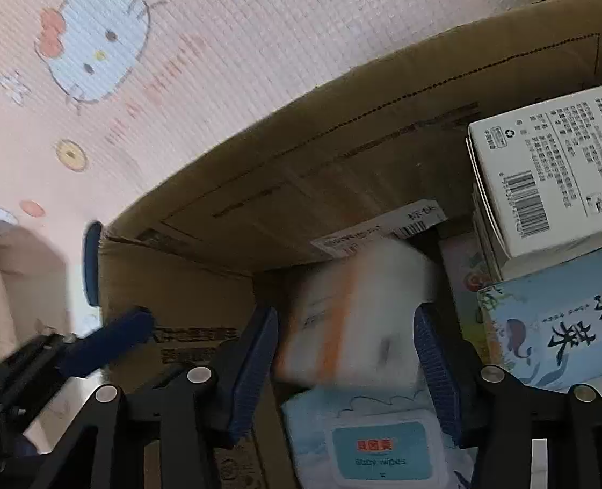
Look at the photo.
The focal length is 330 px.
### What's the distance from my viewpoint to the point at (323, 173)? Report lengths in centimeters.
The camera is 12.4 cm from the point at (323, 173).

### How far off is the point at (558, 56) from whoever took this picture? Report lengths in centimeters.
It's 6.5 cm away.

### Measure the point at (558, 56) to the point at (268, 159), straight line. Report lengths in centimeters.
Around 10.5 cm.

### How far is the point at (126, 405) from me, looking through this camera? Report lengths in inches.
Roughly 2.8 in.

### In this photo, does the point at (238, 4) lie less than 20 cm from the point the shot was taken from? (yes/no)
No

